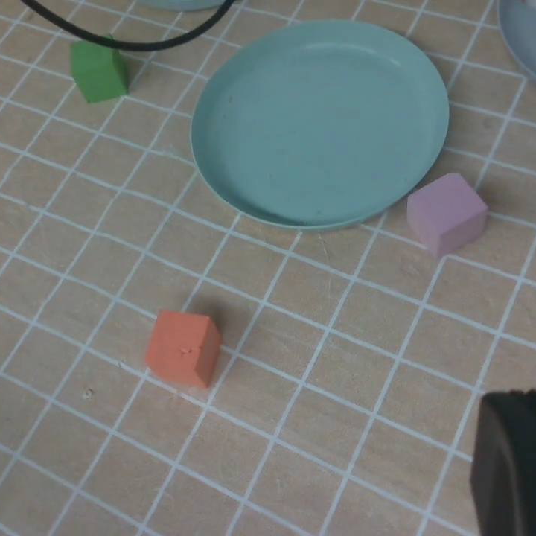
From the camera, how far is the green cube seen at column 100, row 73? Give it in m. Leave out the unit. 0.532
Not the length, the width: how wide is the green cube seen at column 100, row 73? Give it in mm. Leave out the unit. 42
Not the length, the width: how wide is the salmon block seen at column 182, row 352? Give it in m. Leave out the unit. 0.045
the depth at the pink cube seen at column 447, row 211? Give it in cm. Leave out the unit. 42.0
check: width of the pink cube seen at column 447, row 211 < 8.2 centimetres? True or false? true
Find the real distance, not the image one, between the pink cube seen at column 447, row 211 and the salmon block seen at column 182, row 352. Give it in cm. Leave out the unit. 18.5
